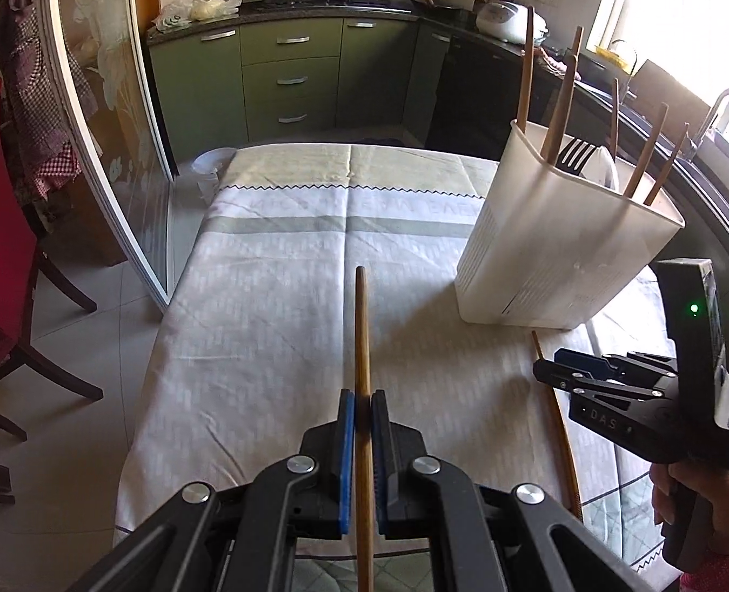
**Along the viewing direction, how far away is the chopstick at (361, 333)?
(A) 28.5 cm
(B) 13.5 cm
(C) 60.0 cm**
(B)

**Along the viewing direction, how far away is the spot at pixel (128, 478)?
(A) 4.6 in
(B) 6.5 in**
(B)

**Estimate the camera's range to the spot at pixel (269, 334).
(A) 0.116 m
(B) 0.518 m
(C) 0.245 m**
(C)

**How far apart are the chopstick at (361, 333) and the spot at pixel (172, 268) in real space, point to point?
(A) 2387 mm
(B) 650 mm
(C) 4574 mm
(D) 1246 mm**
(D)

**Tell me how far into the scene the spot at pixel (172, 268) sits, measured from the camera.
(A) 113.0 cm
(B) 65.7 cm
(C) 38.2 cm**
(A)

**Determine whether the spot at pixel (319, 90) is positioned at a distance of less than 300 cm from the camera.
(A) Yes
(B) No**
(A)

